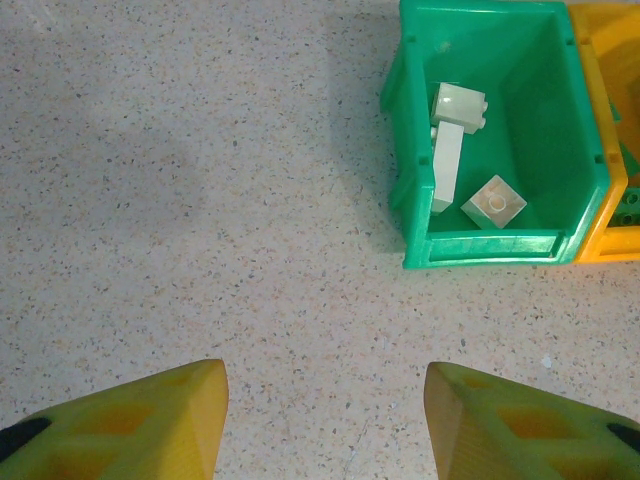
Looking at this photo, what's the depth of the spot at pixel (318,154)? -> The depth is 31.8cm.
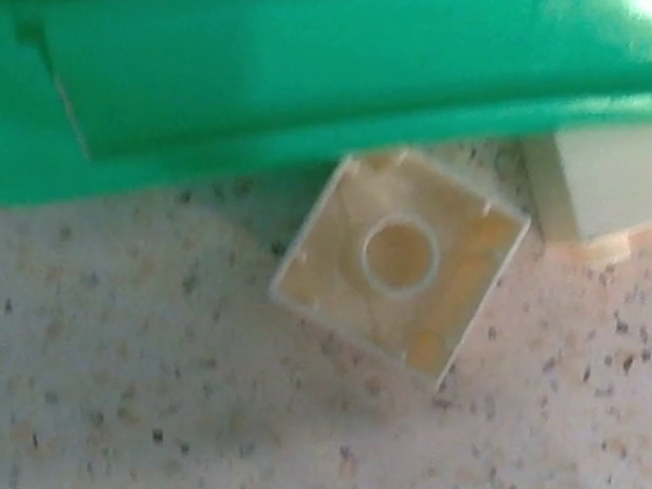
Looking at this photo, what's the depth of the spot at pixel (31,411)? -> The depth is 12.4cm.
